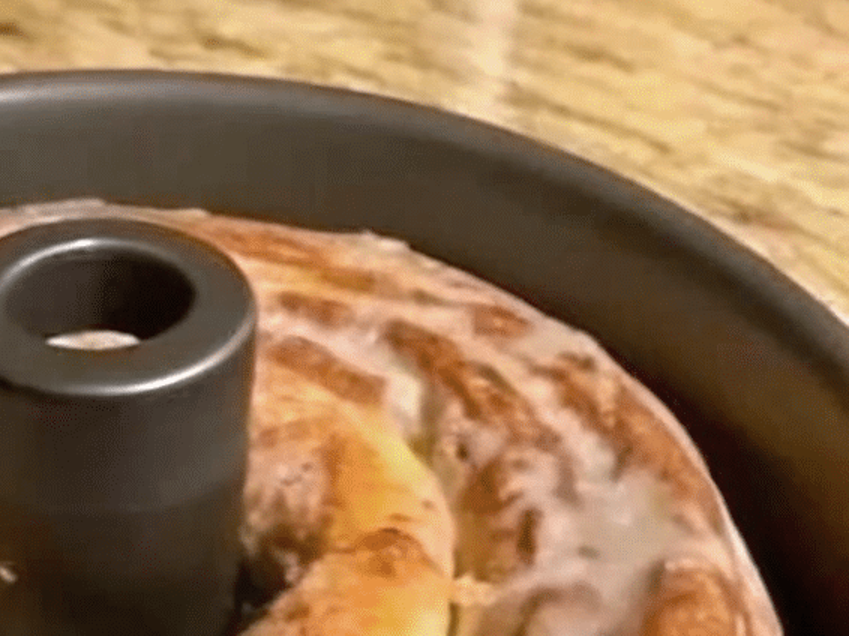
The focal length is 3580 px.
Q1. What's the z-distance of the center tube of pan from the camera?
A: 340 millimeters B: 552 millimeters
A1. B

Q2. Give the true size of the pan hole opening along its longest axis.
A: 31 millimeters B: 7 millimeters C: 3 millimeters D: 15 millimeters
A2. A

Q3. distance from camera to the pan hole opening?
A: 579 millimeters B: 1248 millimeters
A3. A

